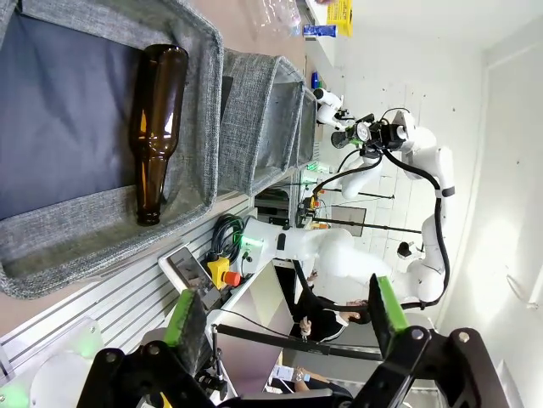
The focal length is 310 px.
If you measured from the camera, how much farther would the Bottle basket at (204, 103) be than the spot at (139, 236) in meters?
0.10 metres
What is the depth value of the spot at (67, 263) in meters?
0.18 metres
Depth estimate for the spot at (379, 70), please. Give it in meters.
2.97 metres
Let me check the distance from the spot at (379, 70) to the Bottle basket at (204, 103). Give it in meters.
3.22 metres
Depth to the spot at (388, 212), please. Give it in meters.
3.39 metres
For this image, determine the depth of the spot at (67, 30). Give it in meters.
0.19 metres
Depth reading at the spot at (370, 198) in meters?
3.40 metres
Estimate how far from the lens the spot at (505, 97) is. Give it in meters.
2.23 metres
